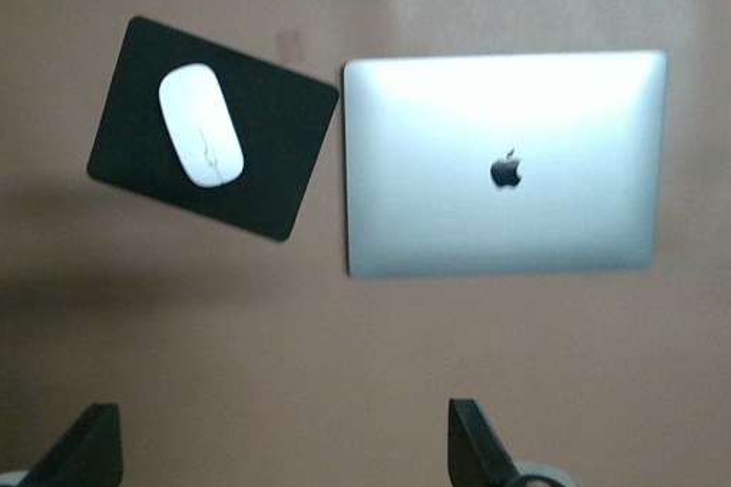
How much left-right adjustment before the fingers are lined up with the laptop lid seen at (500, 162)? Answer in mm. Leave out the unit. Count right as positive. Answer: 180
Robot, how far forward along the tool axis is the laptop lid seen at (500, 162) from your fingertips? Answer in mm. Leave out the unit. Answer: 374
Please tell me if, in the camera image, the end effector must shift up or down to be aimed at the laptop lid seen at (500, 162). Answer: up
